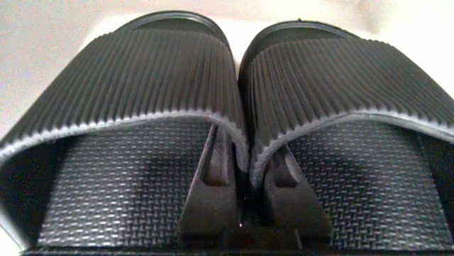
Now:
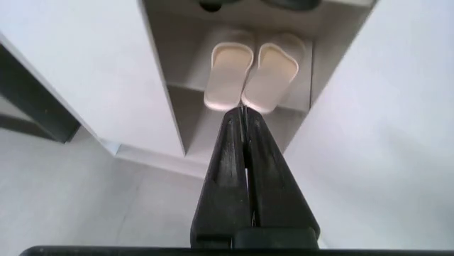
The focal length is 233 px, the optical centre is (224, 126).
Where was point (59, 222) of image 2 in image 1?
out of view
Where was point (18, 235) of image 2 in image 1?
out of view
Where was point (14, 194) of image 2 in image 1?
out of view
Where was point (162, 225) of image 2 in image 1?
out of view
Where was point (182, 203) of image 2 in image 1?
out of view
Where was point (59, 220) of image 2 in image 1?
out of view
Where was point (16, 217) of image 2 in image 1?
out of view
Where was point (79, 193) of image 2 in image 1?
out of view
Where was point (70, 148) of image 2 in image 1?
out of view
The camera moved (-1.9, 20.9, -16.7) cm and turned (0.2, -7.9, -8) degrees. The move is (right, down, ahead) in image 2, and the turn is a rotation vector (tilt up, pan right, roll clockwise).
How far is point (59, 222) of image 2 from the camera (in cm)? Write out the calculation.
Match in image 1: out of view, so can't triangulate
Depth by eye ~ 76.2 cm
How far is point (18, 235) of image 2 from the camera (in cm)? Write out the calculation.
Match in image 1: out of view, so can't triangulate
Depth by eye ~ 74.6 cm
